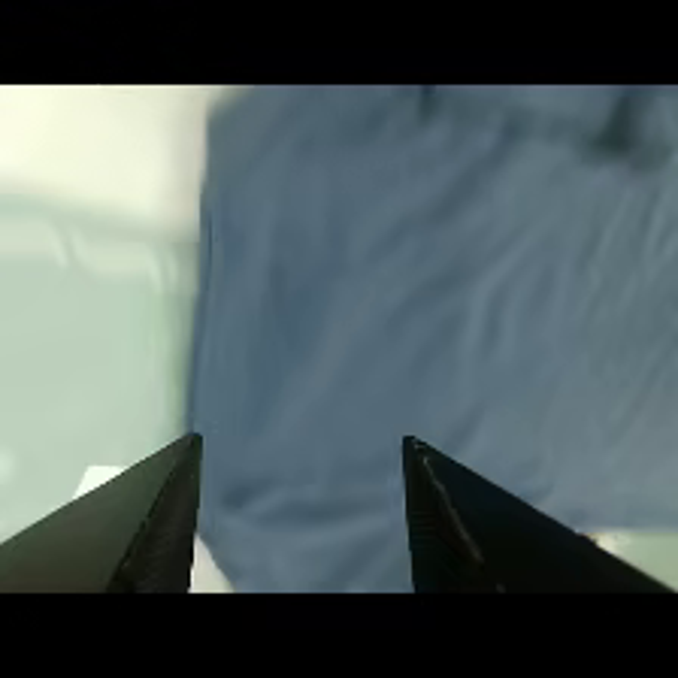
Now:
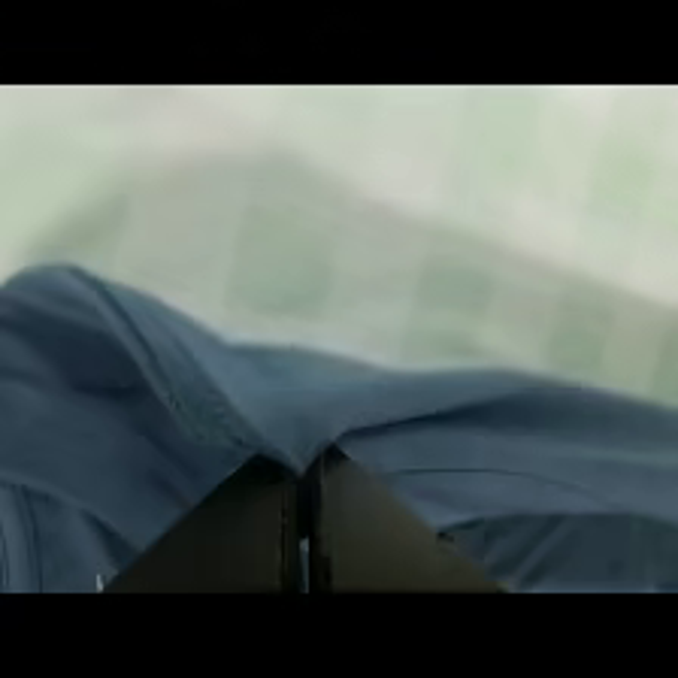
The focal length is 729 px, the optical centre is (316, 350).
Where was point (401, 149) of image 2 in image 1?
out of view
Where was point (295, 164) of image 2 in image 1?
out of view
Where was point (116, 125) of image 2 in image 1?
out of view
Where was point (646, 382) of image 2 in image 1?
out of view
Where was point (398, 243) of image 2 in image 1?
out of view
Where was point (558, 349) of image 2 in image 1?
out of view
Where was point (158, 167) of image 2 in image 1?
out of view
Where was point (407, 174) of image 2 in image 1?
out of view
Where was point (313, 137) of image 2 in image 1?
out of view
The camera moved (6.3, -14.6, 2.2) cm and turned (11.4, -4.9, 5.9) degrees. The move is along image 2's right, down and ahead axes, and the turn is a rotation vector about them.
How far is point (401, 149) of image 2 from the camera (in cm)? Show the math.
In image 1: out of view, so can't triangulate
Depth by eye ~ 27.3 cm
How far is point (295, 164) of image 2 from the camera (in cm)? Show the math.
In image 1: out of view, so can't triangulate
Depth by eye ~ 25.4 cm
